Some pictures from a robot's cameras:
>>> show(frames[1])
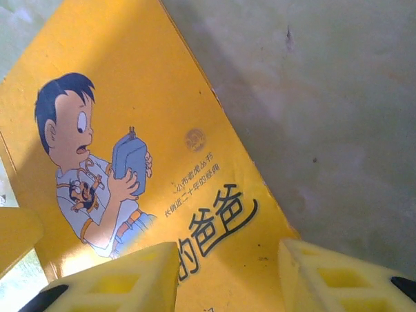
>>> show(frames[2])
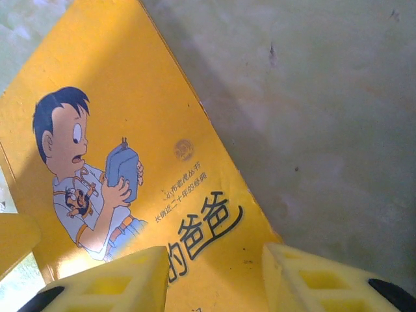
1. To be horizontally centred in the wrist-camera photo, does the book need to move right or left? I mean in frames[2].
Right
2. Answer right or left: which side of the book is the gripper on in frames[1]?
Right
